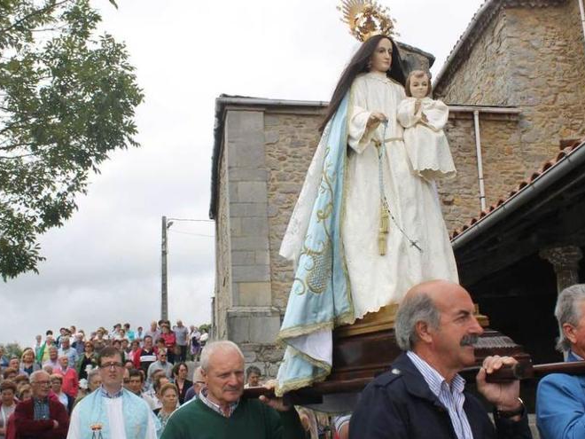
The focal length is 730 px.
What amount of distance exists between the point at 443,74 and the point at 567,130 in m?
4.33

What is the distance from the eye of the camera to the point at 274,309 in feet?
38.4

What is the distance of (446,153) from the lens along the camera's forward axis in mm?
3432

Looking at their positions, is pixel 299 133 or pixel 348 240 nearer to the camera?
pixel 348 240

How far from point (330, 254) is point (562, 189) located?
4.11 meters

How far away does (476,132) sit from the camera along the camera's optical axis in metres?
13.6

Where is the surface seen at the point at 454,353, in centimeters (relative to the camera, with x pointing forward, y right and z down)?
(206, 46, 38)

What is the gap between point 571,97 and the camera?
14268 millimetres

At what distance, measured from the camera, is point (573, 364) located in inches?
86.7

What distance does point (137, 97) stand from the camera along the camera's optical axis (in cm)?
1025

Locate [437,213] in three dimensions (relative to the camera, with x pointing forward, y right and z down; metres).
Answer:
(3.40, 0.67, -0.03)

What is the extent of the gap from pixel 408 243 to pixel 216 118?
1046 cm

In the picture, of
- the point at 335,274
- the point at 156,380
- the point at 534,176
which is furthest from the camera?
the point at 156,380

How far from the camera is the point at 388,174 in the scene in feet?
11.1

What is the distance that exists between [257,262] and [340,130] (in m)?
8.69

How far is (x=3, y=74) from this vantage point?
343 inches

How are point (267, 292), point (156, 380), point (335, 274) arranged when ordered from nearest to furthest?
point (335, 274)
point (156, 380)
point (267, 292)

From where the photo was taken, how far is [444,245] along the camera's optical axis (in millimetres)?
3333

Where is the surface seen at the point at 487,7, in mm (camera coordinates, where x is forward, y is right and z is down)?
(14450, 3857, -4183)

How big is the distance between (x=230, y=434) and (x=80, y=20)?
811cm

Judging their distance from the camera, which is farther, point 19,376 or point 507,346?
point 19,376

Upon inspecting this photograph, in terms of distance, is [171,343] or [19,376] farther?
[171,343]

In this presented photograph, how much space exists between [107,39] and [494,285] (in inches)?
262
